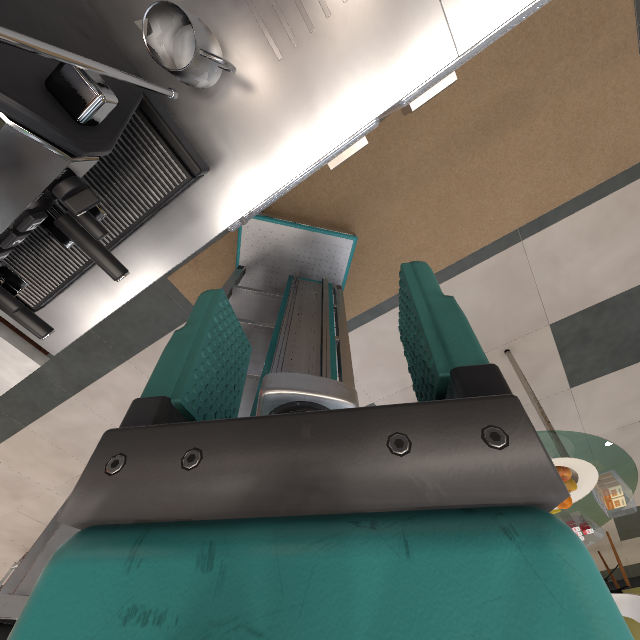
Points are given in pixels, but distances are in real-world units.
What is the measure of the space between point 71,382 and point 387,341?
7.065 feet

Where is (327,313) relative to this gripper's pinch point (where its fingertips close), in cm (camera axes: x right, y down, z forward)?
(3.0, -2.1, 104.2)

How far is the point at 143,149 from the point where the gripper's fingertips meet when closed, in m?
0.52

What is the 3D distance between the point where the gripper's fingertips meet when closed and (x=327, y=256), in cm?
137.1

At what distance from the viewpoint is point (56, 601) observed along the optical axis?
0.05 metres

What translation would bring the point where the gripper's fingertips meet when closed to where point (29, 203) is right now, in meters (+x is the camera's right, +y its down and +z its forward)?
(-0.288, -0.112, 0.172)

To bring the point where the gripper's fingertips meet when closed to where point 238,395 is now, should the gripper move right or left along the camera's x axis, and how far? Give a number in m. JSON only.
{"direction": "left", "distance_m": 0.032}

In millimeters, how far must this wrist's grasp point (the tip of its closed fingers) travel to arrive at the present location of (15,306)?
519

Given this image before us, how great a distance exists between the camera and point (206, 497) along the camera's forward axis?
5.8 centimetres

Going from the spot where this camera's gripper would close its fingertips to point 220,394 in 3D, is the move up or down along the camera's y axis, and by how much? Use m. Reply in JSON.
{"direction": "down", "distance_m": 0.031}

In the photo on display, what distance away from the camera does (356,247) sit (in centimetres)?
158.5

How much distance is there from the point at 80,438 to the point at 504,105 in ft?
11.14

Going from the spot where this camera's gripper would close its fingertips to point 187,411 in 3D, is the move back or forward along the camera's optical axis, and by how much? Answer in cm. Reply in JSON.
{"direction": "back", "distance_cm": 4.2}

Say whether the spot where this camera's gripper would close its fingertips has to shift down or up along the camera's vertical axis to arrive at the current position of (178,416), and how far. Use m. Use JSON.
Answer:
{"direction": "down", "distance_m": 0.032}

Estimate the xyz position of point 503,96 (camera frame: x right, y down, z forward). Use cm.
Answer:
(76.3, -92.9, 126.2)

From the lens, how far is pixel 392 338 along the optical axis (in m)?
1.87

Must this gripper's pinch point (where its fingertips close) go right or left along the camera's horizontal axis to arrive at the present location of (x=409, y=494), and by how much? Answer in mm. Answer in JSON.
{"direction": "right", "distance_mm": 17}

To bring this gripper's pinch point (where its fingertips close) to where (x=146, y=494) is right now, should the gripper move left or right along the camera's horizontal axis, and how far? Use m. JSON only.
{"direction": "left", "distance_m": 0.033}

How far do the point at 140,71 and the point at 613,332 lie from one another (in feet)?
8.18

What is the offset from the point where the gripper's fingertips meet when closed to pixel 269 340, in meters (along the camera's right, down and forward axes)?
(-0.182, 0.078, 0.968)
